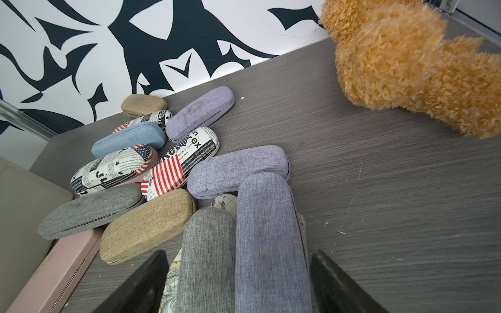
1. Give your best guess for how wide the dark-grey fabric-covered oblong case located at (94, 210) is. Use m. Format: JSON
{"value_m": 0.054}
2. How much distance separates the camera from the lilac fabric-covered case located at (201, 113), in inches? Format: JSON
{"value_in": 13.6}
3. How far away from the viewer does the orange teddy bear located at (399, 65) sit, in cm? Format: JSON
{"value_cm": 12.8}
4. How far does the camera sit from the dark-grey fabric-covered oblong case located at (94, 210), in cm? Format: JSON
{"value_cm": 27.8}
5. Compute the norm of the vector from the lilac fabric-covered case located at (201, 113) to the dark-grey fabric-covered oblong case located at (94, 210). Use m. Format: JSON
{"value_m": 0.231}
